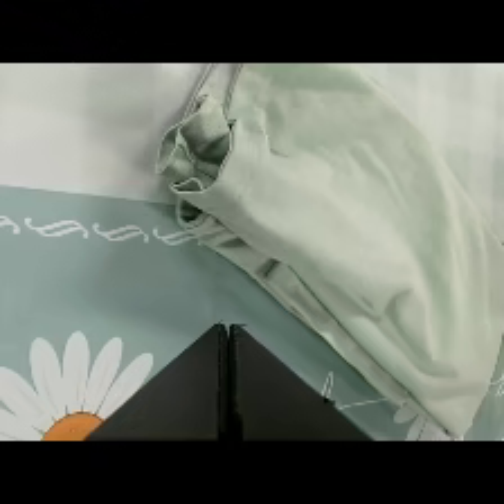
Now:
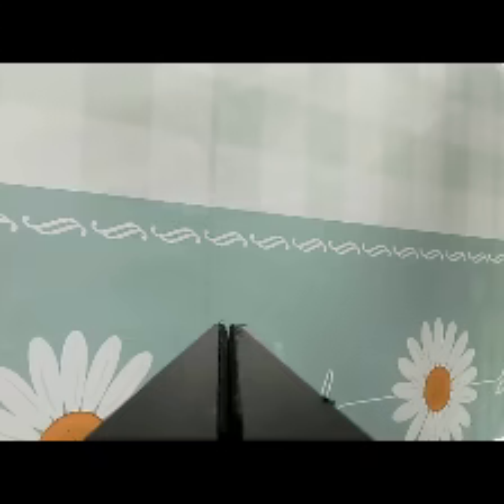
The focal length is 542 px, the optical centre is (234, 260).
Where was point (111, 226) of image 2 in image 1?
[113, 228]
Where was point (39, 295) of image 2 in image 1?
[41, 297]
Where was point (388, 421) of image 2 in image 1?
[386, 423]
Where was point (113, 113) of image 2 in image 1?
[115, 116]
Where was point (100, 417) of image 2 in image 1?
[101, 417]
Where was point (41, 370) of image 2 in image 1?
[43, 370]
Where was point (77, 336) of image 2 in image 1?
[79, 337]
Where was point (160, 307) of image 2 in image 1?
[162, 308]
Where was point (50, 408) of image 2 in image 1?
[52, 409]
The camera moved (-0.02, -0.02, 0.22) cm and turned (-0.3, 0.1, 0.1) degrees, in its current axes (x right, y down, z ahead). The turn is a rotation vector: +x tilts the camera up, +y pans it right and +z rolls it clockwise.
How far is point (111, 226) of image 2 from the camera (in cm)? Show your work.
Match in image 1: (113, 228)
Lens distortion: small
Corrected for the turn = (113, 228) rotated by (0.3, -0.1, -0.1) degrees = (112, 225)
Disparity in x = 112 - 111 = 1 px, too small to triangulate
Depth ≈ 28.3 cm
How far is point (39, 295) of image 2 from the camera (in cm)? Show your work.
Match in image 1: (41, 297)
Lens distortion: small
Corrected for the turn = (41, 297) rotated by (0.3, -0.1, -0.1) degrees = (40, 295)
Disparity in x = 40 - 39 = 1 px, too small to triangulate
Depth ≈ 26.1 cm
